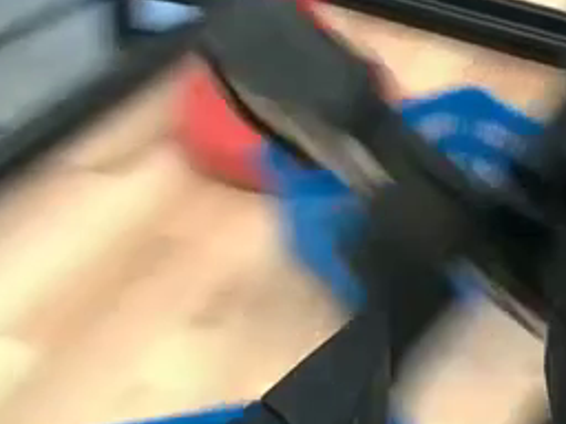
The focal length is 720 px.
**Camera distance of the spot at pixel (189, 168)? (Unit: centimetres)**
43.6

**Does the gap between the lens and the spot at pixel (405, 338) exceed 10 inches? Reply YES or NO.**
NO

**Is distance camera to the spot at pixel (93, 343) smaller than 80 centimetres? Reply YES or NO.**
YES

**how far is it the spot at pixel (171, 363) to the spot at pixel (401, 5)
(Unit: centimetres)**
39.7

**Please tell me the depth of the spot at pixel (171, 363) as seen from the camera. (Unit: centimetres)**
32.5

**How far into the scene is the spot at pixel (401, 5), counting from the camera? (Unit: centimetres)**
60.3

